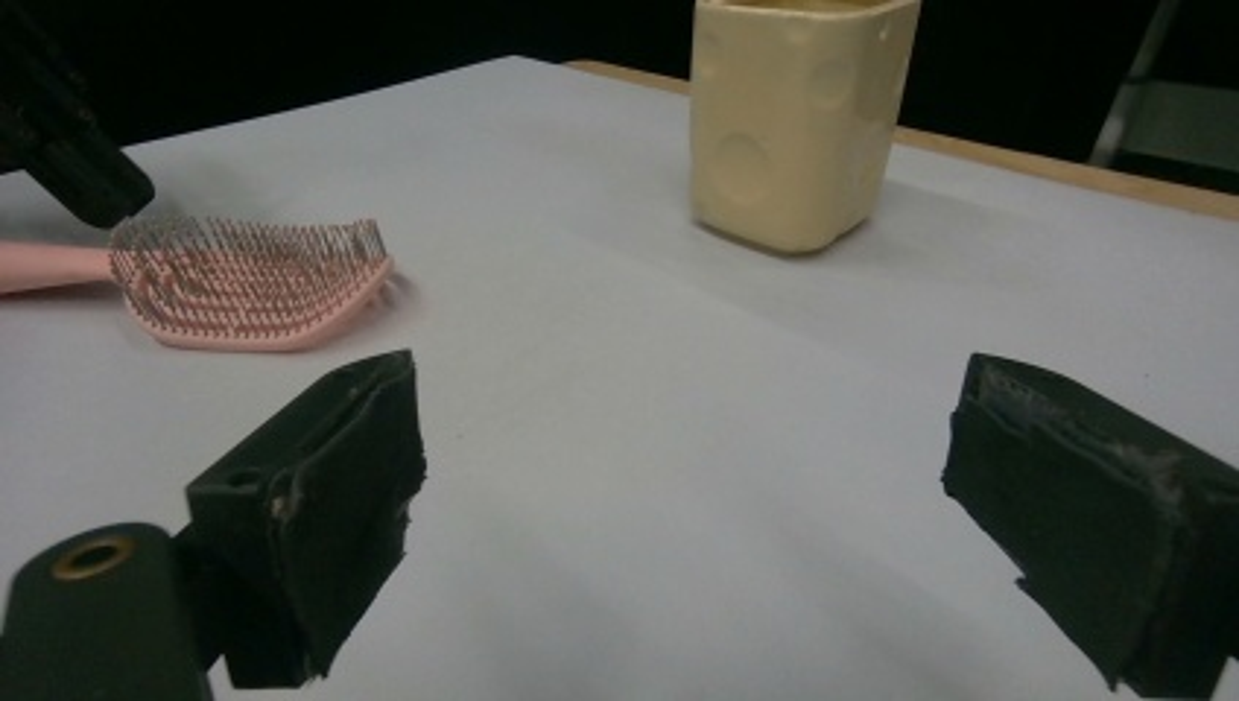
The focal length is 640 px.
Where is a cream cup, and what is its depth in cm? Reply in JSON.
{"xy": [796, 118], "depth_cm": 26.9}
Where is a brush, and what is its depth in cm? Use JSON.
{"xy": [249, 287], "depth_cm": 28.6}
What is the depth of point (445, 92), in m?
0.580
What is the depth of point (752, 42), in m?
0.267
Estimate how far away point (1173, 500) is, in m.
0.056
